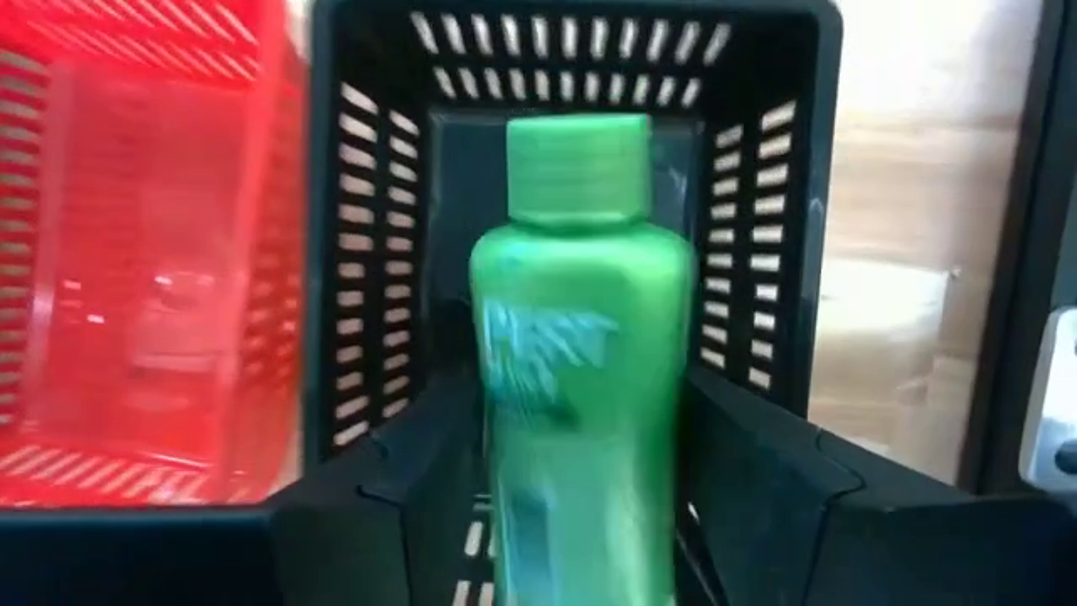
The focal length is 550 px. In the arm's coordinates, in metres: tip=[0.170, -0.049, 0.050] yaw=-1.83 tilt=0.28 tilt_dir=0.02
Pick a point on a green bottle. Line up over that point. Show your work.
Green bottle: pixel (581, 271)
Going straight down, the gripper lands at: (588, 393)
Offset right in the picture ≈ -0.002 m
Offset up in the picture ≈ 0.024 m
Picture right, in the arm's axes = (cos(yaw), sin(yaw)) = (cos(-1.83), sin(-1.83)) = (-0.256, -0.967)
Picture up, in the arm's axes = (-sin(yaw), cos(yaw)) = (0.967, -0.256)
Move = offset right * picture right + offset up * picture up = -0.002 * (-0.256, -0.967) + 0.024 * (0.967, -0.256) = (0.024, -0.004) m
New position = tip + move = (0.170, -0.049) + (0.024, -0.004) = (0.194, -0.053) m
Distance to move = sqrt(0.024^2 + (-0.004)^2) = 0.024 m
Lined up before moving (within 0.02 m)? 0.024 >= 0.02, so no
